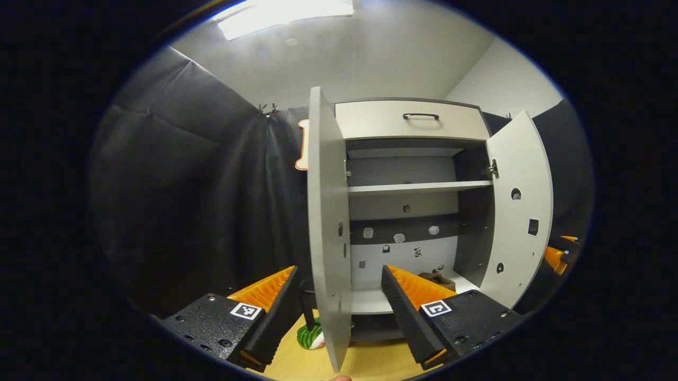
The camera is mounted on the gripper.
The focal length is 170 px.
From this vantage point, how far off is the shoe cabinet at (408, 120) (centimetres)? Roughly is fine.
Around 43 centimetres
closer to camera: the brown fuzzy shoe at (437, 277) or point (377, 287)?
The brown fuzzy shoe at (437, 277)
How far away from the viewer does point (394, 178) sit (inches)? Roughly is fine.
Around 26 inches
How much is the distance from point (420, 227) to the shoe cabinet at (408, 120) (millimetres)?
Around 482 millimetres
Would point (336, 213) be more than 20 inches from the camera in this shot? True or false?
False
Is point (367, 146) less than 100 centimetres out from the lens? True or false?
True
